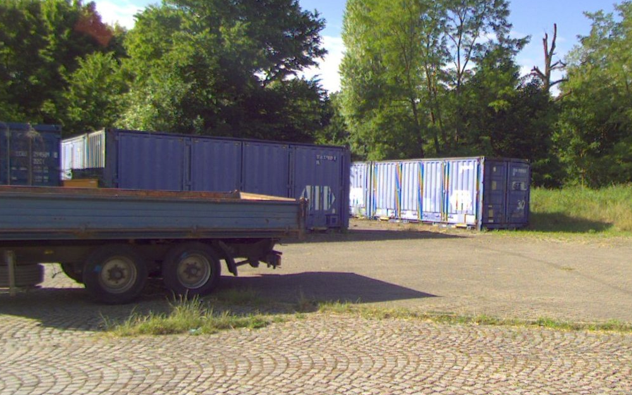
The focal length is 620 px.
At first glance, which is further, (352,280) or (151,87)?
(151,87)

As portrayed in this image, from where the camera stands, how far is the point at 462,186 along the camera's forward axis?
22.7 m

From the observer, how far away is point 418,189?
2495 centimetres

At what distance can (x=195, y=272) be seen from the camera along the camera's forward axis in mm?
8807

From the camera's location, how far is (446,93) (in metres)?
37.6

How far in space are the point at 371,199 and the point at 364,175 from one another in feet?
3.89

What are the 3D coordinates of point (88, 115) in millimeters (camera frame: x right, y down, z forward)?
(-12315, -4276, 35672)

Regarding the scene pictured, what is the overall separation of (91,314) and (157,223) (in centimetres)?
157

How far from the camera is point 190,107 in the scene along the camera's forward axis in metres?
30.8

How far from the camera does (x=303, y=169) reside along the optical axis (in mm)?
18648

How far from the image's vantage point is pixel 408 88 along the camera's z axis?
35.8m

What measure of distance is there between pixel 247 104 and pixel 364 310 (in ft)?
100

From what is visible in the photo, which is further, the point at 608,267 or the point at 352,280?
the point at 608,267

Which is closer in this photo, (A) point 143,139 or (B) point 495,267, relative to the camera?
(B) point 495,267

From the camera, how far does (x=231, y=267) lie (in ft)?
36.2

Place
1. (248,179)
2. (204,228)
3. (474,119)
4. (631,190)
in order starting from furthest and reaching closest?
(474,119)
(631,190)
(248,179)
(204,228)

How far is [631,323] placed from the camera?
23.0ft

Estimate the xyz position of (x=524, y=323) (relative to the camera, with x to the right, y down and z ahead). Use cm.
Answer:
(240, 140, 693)

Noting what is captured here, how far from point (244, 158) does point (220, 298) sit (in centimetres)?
975

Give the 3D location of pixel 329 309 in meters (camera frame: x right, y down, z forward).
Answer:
(0.18, 1.35, 7.78)

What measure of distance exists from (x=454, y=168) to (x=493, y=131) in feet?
52.9

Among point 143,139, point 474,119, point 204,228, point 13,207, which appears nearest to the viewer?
point 13,207

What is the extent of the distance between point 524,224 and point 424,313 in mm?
15690
